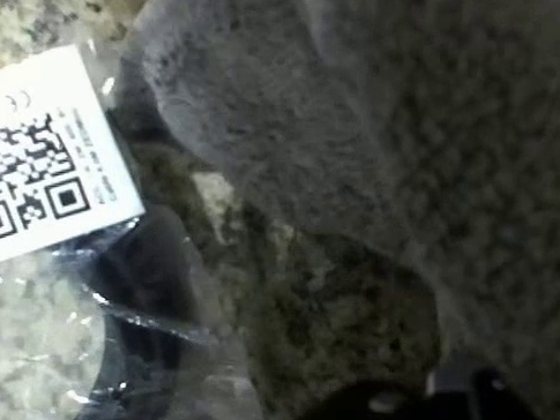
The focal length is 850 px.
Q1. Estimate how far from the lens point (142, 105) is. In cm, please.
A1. 25.8 cm or so.

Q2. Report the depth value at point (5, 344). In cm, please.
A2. 29.5 cm.

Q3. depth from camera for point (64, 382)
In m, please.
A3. Estimated at 0.295 m.

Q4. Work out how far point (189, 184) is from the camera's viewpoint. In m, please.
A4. About 0.289 m.

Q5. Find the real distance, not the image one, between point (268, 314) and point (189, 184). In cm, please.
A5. Roughly 5.1 cm in a straight line.

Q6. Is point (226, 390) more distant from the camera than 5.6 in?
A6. yes

